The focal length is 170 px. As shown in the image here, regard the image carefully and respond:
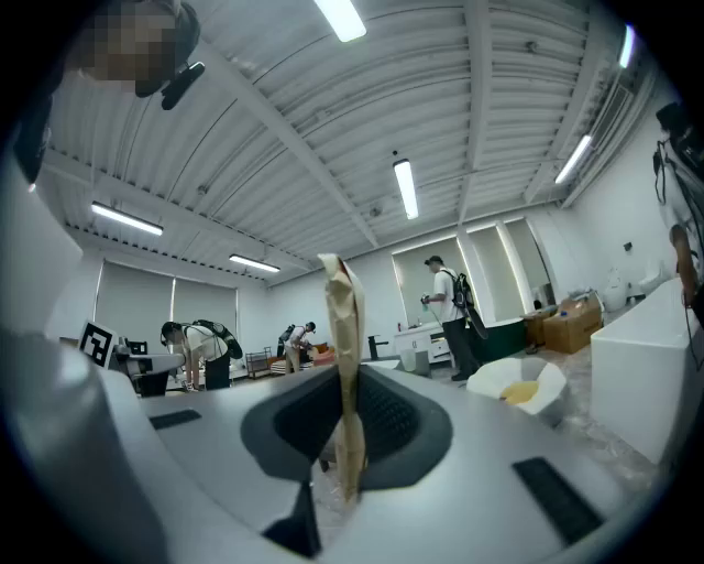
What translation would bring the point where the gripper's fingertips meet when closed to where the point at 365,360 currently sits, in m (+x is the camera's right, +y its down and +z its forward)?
(0.097, 0.561, 1.132)

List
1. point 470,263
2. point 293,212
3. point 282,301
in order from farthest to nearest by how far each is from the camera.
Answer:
point 282,301, point 470,263, point 293,212

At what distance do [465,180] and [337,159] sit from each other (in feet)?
6.666

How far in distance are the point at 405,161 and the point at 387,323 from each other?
2988 millimetres

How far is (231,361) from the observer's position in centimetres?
349.8

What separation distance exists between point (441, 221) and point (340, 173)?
2.443 metres

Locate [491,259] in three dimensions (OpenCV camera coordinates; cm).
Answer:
(295.6, -51.4, 296.4)

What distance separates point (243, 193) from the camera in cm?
184.8

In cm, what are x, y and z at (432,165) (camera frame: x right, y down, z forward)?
(111.6, -166.9, 193.5)

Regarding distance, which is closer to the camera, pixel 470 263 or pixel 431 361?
pixel 431 361

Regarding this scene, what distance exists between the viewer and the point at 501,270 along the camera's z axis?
111.78 inches

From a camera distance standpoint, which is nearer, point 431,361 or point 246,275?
point 431,361

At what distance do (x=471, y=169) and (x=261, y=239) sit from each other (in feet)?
12.339

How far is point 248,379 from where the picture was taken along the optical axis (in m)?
3.586

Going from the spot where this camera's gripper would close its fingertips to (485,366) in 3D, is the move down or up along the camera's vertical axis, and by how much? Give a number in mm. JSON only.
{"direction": "down", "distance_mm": 820}

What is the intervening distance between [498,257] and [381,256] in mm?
2688

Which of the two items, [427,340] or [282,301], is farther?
[282,301]

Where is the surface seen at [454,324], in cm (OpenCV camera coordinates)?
(132.2, 54.2, 195.1)

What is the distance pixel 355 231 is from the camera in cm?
336.5

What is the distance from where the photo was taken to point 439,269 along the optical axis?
7.384 feet

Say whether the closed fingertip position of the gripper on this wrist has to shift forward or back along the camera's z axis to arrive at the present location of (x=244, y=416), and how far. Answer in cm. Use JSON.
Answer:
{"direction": "back", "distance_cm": 5.1}

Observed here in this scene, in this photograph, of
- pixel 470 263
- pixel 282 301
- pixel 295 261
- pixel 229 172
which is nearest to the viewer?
pixel 229 172

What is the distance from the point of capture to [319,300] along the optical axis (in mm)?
4315

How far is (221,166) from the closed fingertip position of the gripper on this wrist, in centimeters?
243.2

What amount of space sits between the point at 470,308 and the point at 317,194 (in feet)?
8.619

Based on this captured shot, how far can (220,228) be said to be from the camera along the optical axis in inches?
87.52

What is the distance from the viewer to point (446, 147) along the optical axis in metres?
1.626
